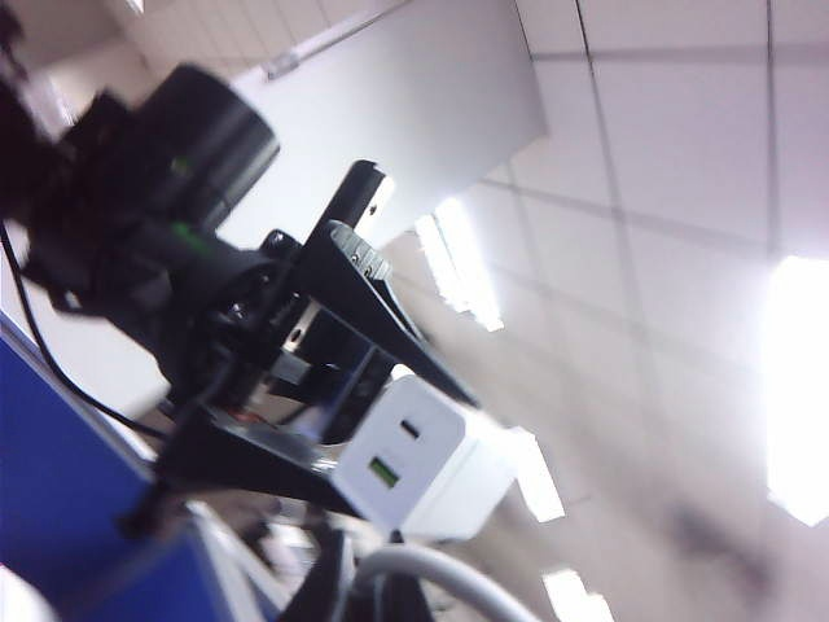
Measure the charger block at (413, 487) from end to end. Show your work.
Actual span ≈ 4.7 cm
Endpoints: (382, 532), (468, 408)
Span in the image = sqrt((468 - 382)^2 + (532 - 408)^2) = 151 px
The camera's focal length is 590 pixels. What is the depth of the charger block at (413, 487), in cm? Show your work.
Depth = focal length * actual span / span in the image = 590 * 4.7 / 151 = 18.4 cm
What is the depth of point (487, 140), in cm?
200.6
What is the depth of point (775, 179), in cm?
148.4
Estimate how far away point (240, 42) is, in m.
3.285
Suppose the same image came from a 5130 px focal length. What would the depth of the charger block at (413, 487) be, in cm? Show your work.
Depth = focal length * actual span / span in the image = 5130 * 4.7 / 151 = 159.7 cm
